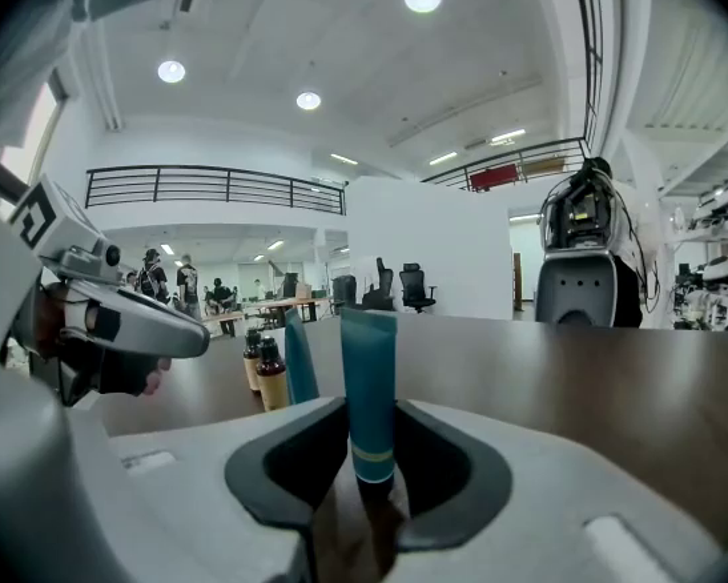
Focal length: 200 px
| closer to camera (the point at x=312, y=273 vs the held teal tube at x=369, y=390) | held teal tube at x=369, y=390 |
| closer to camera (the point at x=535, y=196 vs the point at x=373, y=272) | point at x=373, y=272 |
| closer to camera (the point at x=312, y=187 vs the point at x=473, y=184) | point at x=473, y=184 |
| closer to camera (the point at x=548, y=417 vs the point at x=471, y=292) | point at x=548, y=417 |
